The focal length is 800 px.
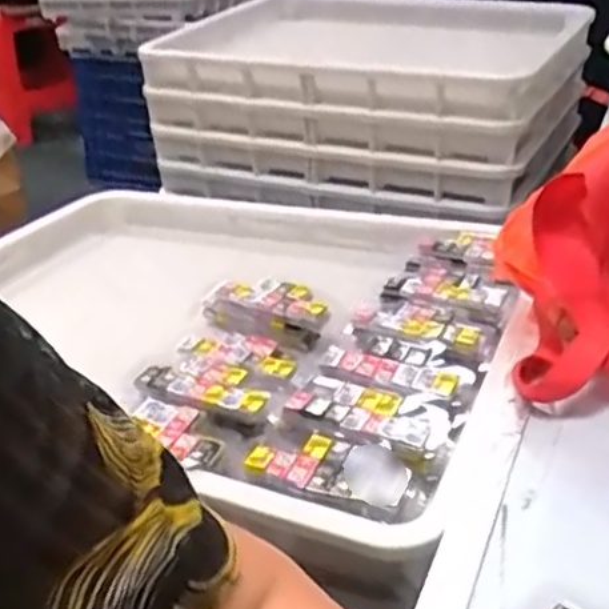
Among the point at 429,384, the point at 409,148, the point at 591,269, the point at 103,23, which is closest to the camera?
the point at 591,269

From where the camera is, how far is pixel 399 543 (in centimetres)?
52.2

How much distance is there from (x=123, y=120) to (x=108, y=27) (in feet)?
0.982

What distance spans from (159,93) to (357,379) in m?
0.779

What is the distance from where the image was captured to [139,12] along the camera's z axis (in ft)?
7.090

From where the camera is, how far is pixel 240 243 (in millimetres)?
1000

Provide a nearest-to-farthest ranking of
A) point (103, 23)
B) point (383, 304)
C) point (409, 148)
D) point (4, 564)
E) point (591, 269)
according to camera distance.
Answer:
point (4, 564) < point (591, 269) < point (383, 304) < point (409, 148) < point (103, 23)

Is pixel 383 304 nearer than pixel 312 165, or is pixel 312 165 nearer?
pixel 383 304

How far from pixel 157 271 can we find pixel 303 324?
1.040ft

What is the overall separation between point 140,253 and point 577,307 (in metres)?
0.629

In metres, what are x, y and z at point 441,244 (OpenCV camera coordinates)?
(0.146, -0.064, 0.856)

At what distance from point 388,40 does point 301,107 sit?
0.322 metres

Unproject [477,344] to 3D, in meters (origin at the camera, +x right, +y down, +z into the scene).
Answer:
(0.151, 0.035, 0.699)

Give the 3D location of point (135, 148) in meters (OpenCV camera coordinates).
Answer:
(-0.521, -0.480, 2.501)

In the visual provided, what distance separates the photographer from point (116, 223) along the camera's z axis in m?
1.104

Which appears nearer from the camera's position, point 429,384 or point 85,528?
point 85,528

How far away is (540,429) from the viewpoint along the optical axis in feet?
1.760

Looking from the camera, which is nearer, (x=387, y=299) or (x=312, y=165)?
(x=387, y=299)

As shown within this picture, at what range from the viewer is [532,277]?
23.82 inches

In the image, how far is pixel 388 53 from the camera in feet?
4.565

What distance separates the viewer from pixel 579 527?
0.461 metres

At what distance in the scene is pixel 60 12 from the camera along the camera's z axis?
2.337 meters

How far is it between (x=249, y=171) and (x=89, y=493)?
1.051 meters
